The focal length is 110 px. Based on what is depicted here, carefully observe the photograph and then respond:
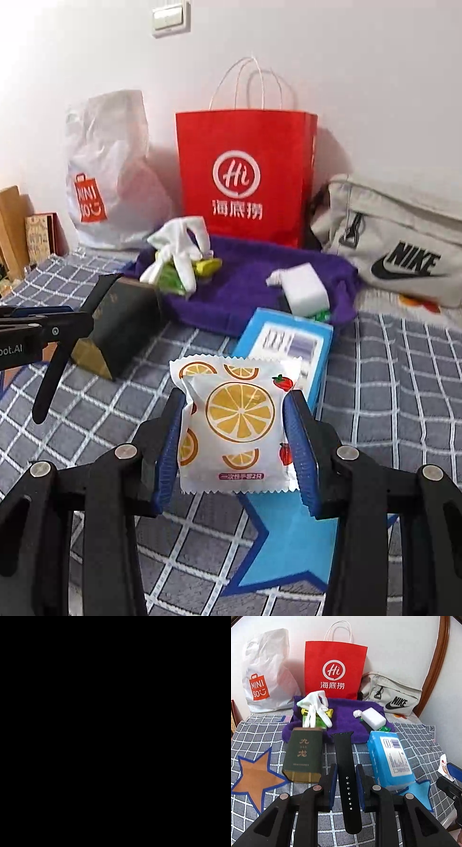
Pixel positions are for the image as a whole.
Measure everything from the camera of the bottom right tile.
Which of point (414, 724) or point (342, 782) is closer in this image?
point (342, 782)

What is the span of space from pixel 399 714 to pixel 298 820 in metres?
0.594

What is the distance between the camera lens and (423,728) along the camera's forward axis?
18.87 inches

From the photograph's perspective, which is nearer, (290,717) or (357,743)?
(357,743)

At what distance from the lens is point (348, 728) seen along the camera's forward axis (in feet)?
1.203

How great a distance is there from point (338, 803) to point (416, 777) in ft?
0.807

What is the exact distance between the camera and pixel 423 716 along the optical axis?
644mm

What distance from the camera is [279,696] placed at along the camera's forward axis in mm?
331

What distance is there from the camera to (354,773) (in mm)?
118

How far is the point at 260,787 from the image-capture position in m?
0.172

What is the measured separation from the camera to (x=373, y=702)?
18.38 inches

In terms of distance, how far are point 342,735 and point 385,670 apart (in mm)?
533

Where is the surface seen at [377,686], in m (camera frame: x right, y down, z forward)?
(0.138, -0.205, 0.450)

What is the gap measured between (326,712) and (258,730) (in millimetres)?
256

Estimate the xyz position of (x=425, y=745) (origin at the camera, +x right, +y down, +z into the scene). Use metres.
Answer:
(0.347, 0.054, 0.383)

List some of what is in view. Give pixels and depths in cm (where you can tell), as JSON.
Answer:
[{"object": "dark green tin", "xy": [303, 754], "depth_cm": 20.0}, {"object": "black watch strap", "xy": [346, 751], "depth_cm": 13.4}, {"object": "white sponge block", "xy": [373, 718], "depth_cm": 35.9}, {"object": "red paper bag", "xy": [335, 669], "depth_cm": 36.5}, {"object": "purple towel", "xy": [348, 710], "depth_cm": 44.5}, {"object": "checked bed cover", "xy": [250, 740]}]

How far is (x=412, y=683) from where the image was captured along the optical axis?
0.562m

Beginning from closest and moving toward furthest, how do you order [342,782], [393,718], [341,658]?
[342,782] → [341,658] → [393,718]
